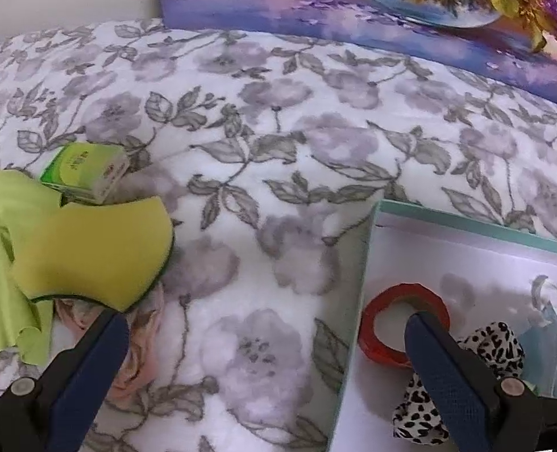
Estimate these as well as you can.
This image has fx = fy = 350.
Question: Could you work out the distance between the point at (432, 188) and the point at (308, 424) in cm?
Answer: 20 cm

Question: Which of the point at (432, 188) and the point at (371, 350) is the camera farther from?
Answer: the point at (432, 188)

Question: i need the depth for the point at (211, 162)
Answer in cm.
Answer: 26 cm

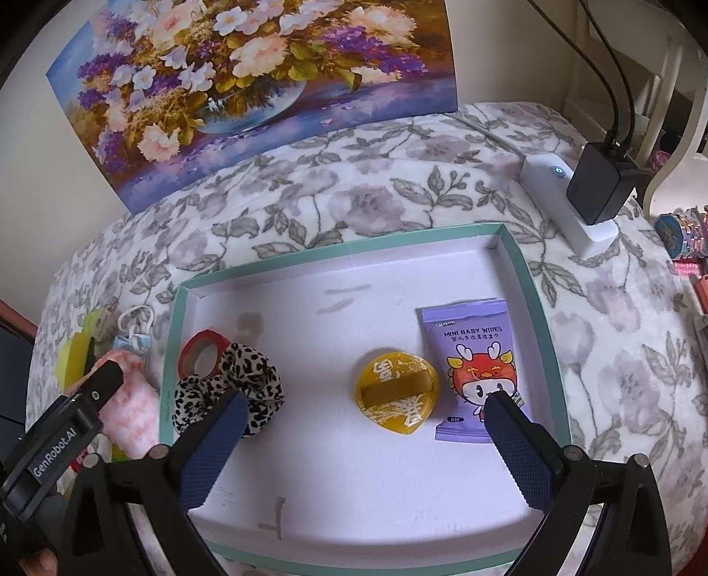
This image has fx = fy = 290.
Question: Could you work out the distance between the point at (269, 277) and the point at (414, 508) in cm?
Answer: 21 cm

Question: Which of the point at (547, 166) and the point at (414, 508) is the camera farther from?
Answer: the point at (547, 166)

Question: i need the depth for the point at (290, 124)
Answer in cm.
Answer: 34 cm

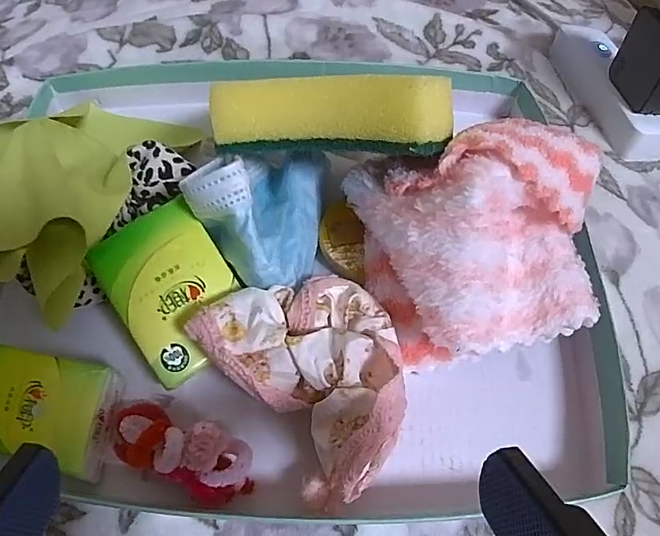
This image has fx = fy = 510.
Question: Could you work out the distance between the point at (257, 486) and the point at (476, 365) in cm?
Answer: 11 cm

Question: i need the depth for the point at (257, 486)
Answer in cm.
Answer: 18 cm

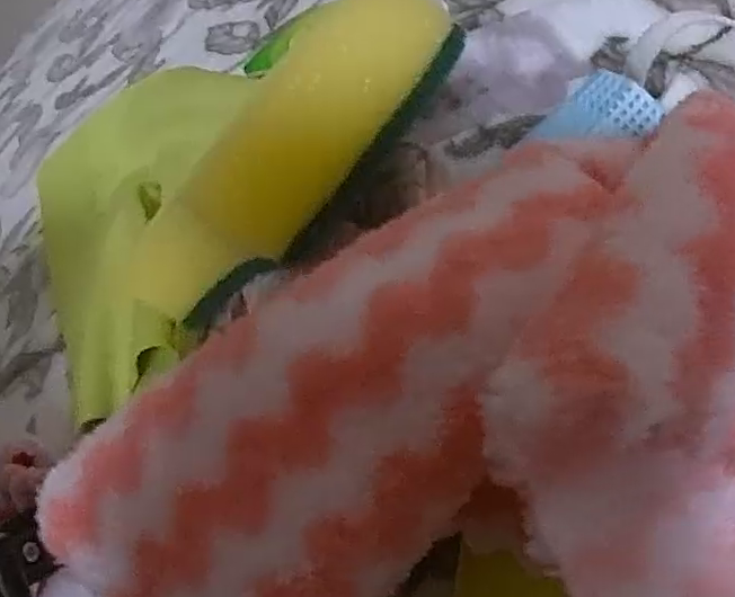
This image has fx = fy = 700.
Question: Could you work out the distance between the point at (158, 163) and the point at (449, 328) in cm?
Answer: 22 cm

Question: i need the depth for the point at (365, 278)
Answer in cm.
Answer: 10 cm

